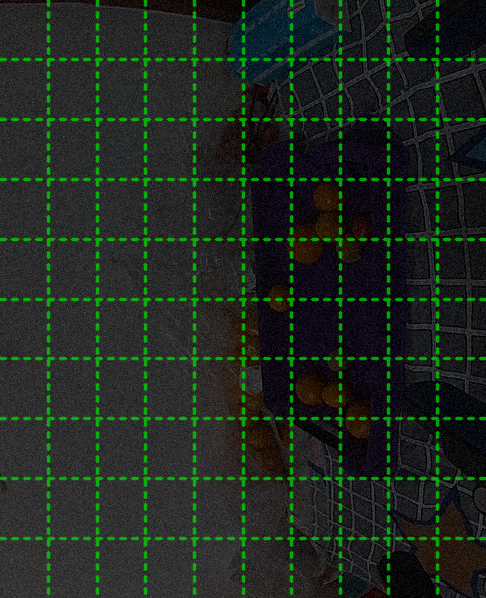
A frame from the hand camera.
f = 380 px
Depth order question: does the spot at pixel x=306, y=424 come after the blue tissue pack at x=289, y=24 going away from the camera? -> yes
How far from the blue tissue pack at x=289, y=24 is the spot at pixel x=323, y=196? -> 0.186 m
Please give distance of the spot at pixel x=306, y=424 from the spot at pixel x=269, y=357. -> 0.105 m
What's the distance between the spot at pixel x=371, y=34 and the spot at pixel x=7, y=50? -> 0.552 m
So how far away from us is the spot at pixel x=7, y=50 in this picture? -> 0.418 m
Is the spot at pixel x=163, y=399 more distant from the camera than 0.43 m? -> yes
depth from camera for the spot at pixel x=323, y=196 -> 0.359 m
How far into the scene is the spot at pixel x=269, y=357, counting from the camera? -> 0.510 m
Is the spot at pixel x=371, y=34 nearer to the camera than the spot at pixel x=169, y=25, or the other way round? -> the spot at pixel x=371, y=34
